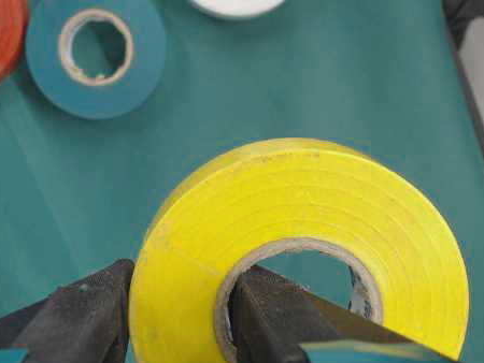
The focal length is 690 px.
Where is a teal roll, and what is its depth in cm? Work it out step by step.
Location: (99, 97)
Edge pixels: (28, 59), (164, 59)
Span in the image = 164 - 28 = 136 px
Physical span ≈ 6.9 cm
Depth = focal length · physical span / span in the image = 690 · 6.9 / 136 = 35.0 cm
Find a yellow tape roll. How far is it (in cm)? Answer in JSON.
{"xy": [271, 198], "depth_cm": 13.0}
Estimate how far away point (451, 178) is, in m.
0.375
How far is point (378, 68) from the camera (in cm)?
36.4
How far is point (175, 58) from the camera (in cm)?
36.4
